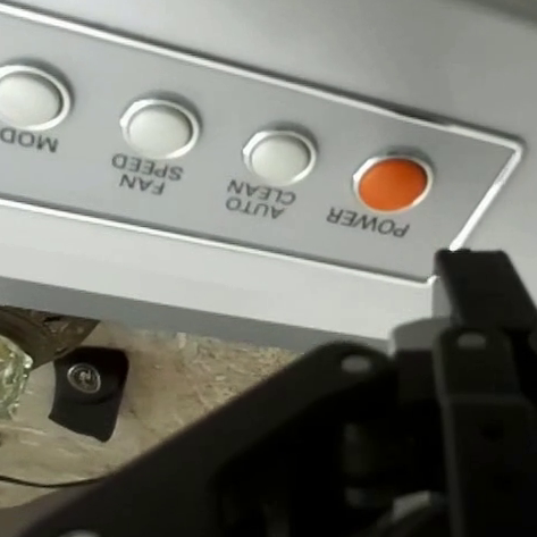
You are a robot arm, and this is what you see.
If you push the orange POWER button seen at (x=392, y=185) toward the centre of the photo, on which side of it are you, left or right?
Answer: right
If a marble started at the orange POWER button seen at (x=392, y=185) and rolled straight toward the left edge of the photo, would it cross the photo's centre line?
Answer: yes
